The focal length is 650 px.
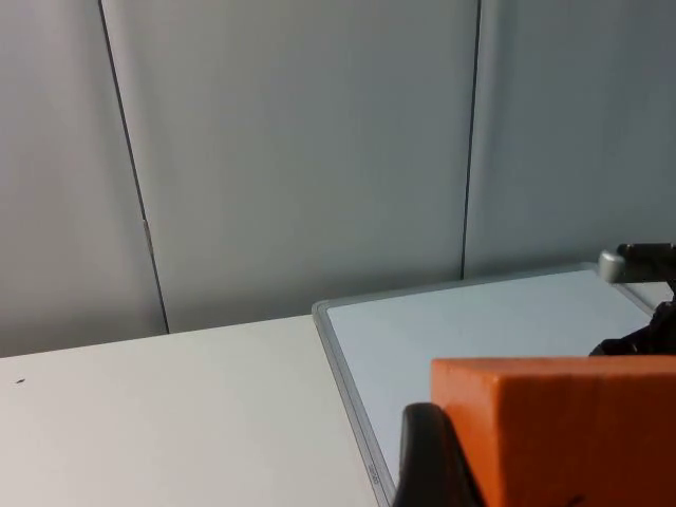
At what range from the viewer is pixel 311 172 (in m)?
0.783

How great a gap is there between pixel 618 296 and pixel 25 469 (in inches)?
27.21

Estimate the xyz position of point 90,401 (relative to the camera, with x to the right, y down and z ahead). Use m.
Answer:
(-0.266, 0.145, 0.691)

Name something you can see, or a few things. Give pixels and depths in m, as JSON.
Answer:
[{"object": "grey partition wall", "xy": [296, 148], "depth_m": 0.766}, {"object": "orange cube", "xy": [556, 417], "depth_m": 0.092}]

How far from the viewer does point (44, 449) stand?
0.631m

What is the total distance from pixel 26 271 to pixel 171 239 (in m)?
0.174

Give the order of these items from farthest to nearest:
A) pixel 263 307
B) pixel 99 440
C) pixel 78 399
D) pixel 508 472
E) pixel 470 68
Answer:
pixel 263 307 > pixel 470 68 > pixel 78 399 > pixel 99 440 > pixel 508 472

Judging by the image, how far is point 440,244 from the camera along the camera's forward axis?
0.862m

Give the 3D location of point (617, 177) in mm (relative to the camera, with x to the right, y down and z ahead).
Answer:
(362, -115, 859)

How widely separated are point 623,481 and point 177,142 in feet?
2.322

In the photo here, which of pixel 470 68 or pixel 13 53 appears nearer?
pixel 13 53

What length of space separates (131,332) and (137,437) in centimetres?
23.5

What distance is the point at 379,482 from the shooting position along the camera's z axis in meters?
0.570

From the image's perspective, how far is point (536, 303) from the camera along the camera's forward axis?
81.1cm

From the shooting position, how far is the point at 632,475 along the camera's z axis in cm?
8.9

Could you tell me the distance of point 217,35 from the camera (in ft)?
2.261

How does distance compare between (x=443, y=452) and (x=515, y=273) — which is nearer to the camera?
(x=443, y=452)

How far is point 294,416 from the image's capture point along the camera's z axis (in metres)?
0.655
